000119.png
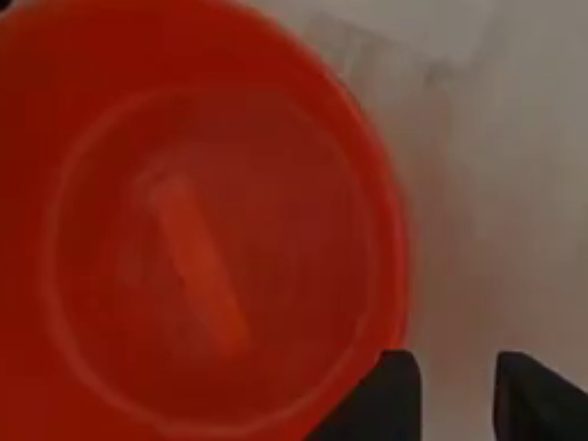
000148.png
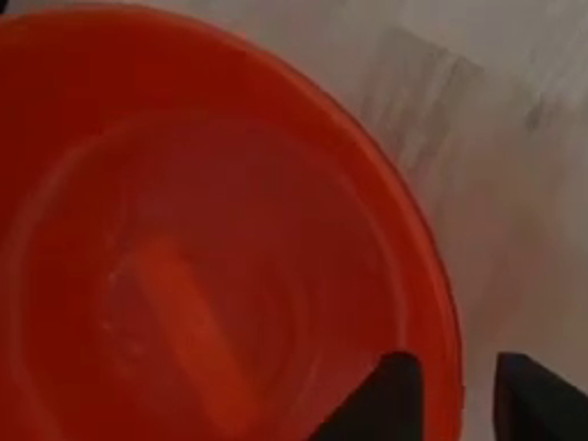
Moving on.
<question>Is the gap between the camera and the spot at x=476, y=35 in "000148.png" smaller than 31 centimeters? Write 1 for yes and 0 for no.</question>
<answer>1</answer>
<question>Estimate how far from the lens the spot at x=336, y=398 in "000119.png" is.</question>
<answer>Along the camera's viewing axis, the spot at x=336, y=398 in "000119.png" is 19 centimeters out.</answer>
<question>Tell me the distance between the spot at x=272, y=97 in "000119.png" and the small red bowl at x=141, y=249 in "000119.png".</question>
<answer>Measured in 3D, the distance from the spot at x=272, y=97 in "000119.png" to the small red bowl at x=141, y=249 in "000119.png" is 6 centimeters.</answer>
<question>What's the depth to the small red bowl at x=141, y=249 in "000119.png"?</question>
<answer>The small red bowl at x=141, y=249 in "000119.png" lies at roughly 21 centimeters from the camera.</answer>
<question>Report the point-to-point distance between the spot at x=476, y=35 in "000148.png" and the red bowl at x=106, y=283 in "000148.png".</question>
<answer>The real-world distance between the spot at x=476, y=35 in "000148.png" and the red bowl at x=106, y=283 in "000148.png" is approximately 9 centimeters.</answer>
